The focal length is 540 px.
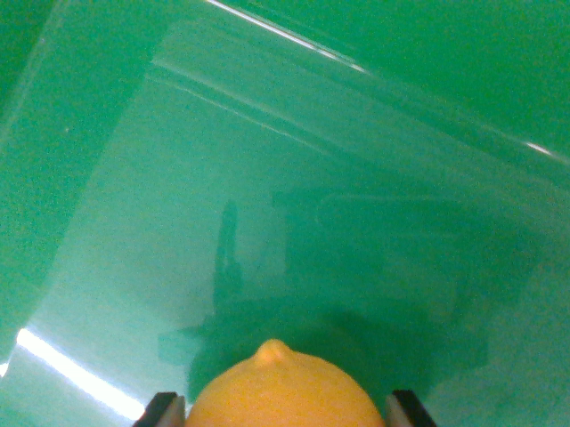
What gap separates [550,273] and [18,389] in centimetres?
15.5

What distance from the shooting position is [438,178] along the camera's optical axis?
0.15m

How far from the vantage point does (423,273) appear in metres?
0.15

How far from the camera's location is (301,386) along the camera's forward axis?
0.12m

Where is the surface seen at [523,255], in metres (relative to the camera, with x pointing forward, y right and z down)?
(0.150, 0.064, 0.010)

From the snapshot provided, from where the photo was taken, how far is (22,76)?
158mm

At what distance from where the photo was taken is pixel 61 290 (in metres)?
0.16

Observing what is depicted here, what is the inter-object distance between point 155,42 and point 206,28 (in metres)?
0.01

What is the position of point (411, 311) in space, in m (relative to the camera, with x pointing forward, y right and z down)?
(0.152, 0.034, 0.026)

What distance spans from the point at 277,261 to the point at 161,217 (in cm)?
3.6

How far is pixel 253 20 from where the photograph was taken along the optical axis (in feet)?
0.51

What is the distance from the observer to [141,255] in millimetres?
158

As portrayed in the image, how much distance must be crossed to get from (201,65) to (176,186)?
35 mm

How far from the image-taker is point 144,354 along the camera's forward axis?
158 mm

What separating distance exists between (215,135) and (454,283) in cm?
7.9

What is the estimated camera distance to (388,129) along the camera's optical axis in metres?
0.15

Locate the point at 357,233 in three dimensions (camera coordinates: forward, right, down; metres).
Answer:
(0.153, 0.019, 0.004)
